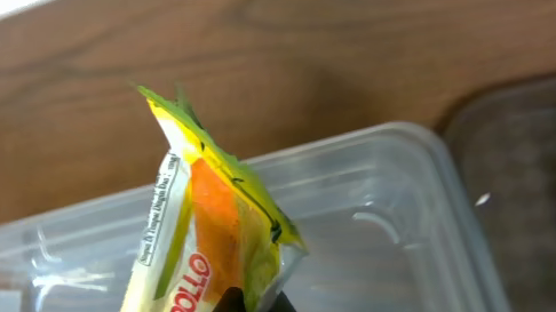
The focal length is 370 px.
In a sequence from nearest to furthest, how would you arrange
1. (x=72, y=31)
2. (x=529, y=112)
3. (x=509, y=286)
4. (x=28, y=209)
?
(x=509, y=286), (x=529, y=112), (x=28, y=209), (x=72, y=31)

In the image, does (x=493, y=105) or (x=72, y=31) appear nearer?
(x=493, y=105)

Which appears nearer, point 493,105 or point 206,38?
point 493,105

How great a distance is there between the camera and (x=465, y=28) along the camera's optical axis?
0.281 m

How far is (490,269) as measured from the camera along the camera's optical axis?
0.719 ft

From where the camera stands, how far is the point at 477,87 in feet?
0.863

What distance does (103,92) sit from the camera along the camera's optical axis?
35.3 centimetres

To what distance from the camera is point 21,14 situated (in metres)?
0.432

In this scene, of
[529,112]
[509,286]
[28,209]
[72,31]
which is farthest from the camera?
[72,31]

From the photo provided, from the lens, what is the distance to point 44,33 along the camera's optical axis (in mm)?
407

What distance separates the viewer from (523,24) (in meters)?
0.270

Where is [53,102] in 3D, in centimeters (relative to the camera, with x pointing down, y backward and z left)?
(-5.6, -36.7, 23.2)

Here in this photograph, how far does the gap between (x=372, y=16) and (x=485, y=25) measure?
0.079m

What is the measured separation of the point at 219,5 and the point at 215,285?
0.315 meters

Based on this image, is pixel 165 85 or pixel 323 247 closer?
pixel 323 247

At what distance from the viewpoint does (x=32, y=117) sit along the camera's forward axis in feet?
1.207

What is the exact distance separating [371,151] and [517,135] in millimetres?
130

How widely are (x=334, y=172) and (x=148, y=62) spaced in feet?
0.799

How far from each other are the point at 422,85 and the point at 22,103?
1.281 feet

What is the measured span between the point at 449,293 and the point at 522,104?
0.129 meters

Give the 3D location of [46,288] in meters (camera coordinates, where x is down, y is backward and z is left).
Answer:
(0.110, -0.287, 0.193)

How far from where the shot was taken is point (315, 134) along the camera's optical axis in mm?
283

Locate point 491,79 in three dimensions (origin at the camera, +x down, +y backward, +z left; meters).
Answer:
(-0.051, -0.263, -0.142)
